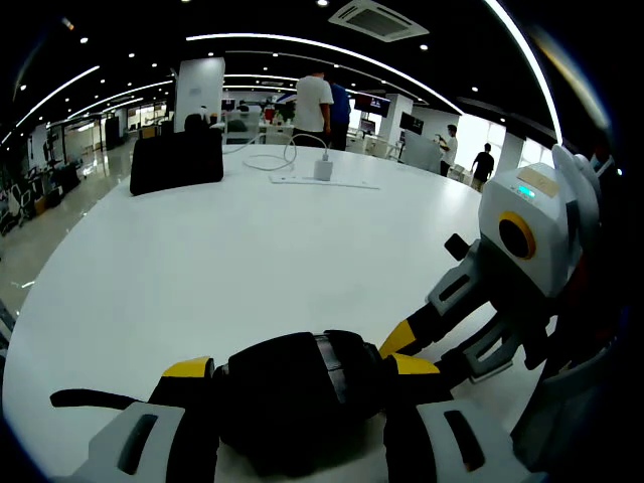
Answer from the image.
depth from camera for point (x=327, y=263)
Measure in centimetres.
25.2 centimetres
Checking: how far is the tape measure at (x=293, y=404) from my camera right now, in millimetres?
58 millimetres
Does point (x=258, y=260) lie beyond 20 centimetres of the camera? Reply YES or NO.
YES
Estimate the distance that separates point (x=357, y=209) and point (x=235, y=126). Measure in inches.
110.6 inches
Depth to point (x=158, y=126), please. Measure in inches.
141.5 inches
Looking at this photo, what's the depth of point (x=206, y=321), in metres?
0.162 metres
